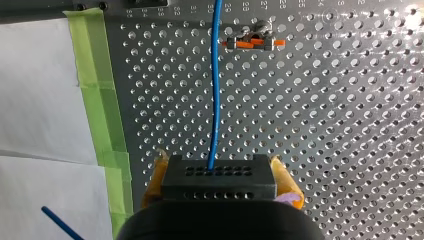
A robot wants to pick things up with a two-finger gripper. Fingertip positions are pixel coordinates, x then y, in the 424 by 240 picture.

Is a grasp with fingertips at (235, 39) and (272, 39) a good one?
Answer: No

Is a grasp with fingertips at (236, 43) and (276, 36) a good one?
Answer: No

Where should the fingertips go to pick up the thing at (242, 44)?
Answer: [[255, 60], [256, 18]]

